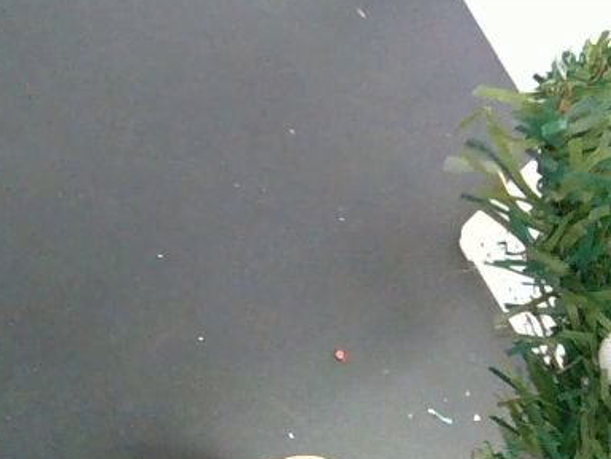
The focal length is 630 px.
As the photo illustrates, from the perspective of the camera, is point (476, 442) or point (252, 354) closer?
point (252, 354)

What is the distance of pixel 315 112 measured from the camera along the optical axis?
480 millimetres

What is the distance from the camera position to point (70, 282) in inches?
10.69

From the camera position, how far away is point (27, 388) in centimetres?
23.7

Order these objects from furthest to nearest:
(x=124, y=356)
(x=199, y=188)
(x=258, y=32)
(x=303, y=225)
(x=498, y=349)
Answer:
(x=498, y=349), (x=258, y=32), (x=303, y=225), (x=199, y=188), (x=124, y=356)

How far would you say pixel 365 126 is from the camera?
524 millimetres

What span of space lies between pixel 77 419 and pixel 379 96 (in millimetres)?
406

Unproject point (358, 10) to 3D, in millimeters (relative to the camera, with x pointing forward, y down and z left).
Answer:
(612, -204, -48)

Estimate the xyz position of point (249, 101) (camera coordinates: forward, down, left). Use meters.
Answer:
(0.427, -0.086, 0.039)

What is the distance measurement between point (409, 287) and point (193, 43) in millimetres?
228

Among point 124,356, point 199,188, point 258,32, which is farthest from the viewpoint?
point 258,32

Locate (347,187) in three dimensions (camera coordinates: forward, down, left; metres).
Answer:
(0.468, -0.030, -0.030)

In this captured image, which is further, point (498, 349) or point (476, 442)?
point (498, 349)

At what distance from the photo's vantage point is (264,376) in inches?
13.01

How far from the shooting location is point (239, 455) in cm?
29.6

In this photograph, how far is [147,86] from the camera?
1.188ft

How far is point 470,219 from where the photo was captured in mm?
586

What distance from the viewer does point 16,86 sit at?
0.296 meters

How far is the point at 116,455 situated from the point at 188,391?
50 mm

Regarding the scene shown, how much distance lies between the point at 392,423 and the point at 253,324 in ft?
0.383

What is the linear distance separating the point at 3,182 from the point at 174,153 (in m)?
0.107

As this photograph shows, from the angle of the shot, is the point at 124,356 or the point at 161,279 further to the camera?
the point at 161,279

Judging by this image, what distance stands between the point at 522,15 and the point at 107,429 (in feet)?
2.774
